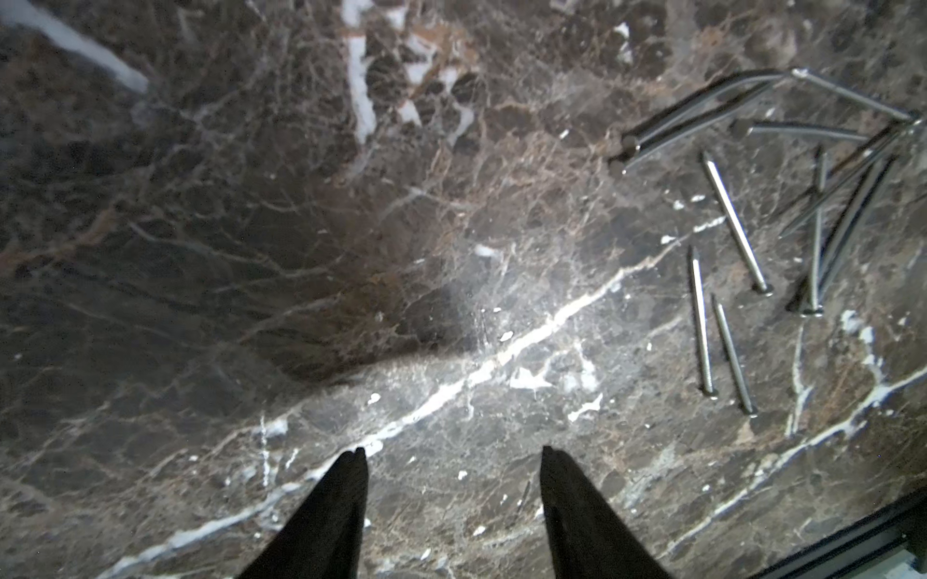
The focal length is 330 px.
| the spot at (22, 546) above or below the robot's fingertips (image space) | Below |
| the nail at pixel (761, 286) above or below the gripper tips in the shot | Above |
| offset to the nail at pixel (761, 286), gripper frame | Right 5.5 in; up 0.7 in; forward 2.7 in |
